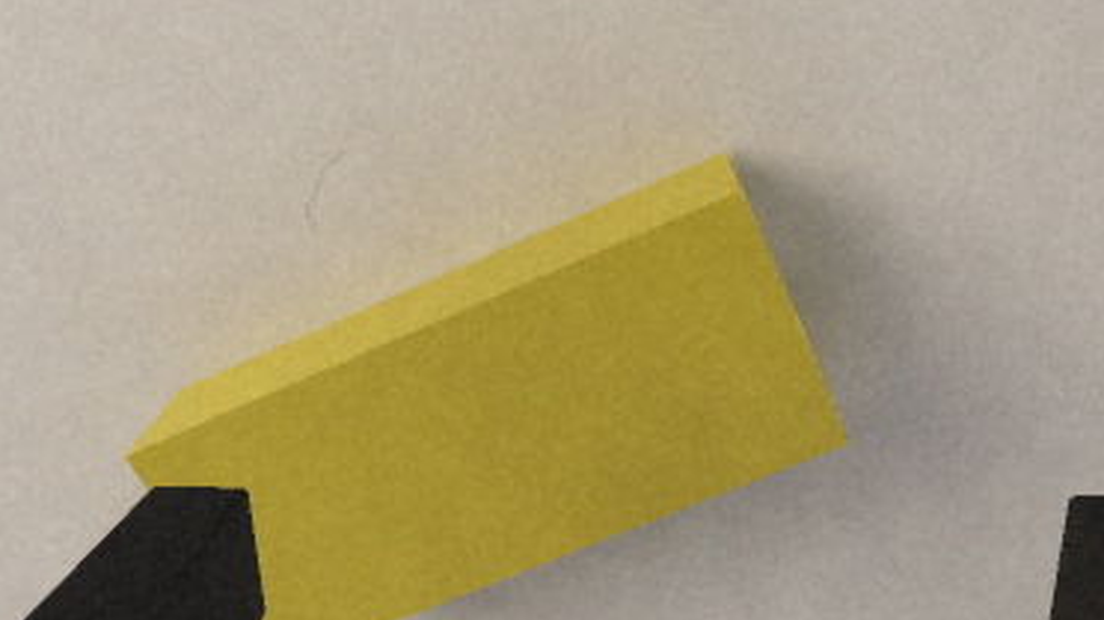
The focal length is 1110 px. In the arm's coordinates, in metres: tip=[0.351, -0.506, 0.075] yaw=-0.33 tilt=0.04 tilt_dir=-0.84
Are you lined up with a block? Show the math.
Block: pixel (506, 410)
Going straight down, the gripper lands at: (649, 363)
Gap right in the image ≈ -0.019 m
Gap up in the image ≈ -0.006 m
Image right, in the arm's axes = (cos(yaw), sin(yaw)) = (cos(-0.33), sin(-0.33)) = (0.946, -0.324)
Image up, in the arm's axes = (-sin(yaw), cos(yaw)) = (0.324, 0.946)
Move = gap right × image right + gap up × image up = -0.019 × (0.946, -0.324) + (-0.006) × (0.324, 0.946) = (-0.020, 0.000) m
Goal = tip + move = (0.351, -0.506) + (-0.020, 0.000) = (0.331, -0.506) m
Distance to move = √((-0.020)² + 0.000²) = 0.02000 m
Lined up (within 0.02 m)? 0.02000 ≥ 0.02, so no
